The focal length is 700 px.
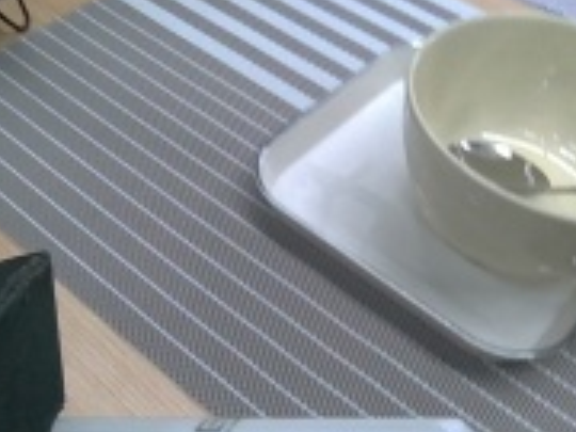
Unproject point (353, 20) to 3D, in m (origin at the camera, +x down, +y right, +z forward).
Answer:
(-0.114, 0.038, 0.417)

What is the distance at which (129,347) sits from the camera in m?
0.26

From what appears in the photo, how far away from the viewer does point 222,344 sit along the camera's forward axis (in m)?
0.27

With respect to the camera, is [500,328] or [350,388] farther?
[500,328]

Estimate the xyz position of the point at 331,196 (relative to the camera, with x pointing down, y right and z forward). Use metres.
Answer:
(-0.008, 0.019, 0.320)

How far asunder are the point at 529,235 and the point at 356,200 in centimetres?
9.0

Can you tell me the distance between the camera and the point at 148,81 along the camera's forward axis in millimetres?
365

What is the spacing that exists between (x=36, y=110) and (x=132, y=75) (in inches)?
2.09

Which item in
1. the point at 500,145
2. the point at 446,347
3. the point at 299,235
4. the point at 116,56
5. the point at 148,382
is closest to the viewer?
the point at 148,382

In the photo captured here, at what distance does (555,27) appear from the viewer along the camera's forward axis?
0.31 m

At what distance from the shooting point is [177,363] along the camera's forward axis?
0.26 m

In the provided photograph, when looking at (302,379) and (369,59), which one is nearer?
(302,379)

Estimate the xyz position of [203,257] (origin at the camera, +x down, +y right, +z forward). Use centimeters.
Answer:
(1.8, -3.6, 29.4)

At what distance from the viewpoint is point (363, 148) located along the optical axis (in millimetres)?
342

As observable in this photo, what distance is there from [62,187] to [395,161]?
15.6cm

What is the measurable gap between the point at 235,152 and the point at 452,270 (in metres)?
0.12

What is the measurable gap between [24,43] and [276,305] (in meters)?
0.21

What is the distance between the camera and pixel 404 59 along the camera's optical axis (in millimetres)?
374

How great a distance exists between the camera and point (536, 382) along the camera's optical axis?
271mm

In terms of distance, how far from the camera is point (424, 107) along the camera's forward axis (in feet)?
1.00

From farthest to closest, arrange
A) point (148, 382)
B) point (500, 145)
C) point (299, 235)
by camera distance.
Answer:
point (500, 145) → point (299, 235) → point (148, 382)

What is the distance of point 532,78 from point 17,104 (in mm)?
246

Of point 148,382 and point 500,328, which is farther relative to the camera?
point 500,328
